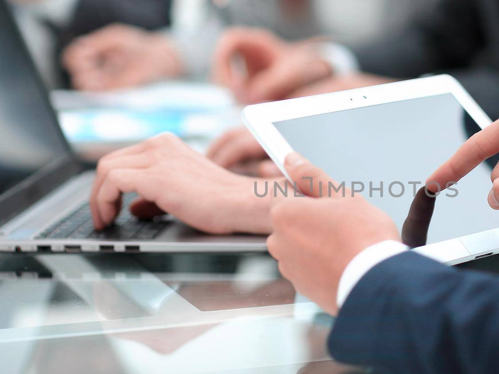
1. Estimate the camera's range to the white tablet at (402, 160). [mm]
685 mm.
2. For this image, determine the depth of the white shirt cuff at (366, 265). [mm]
534 mm.
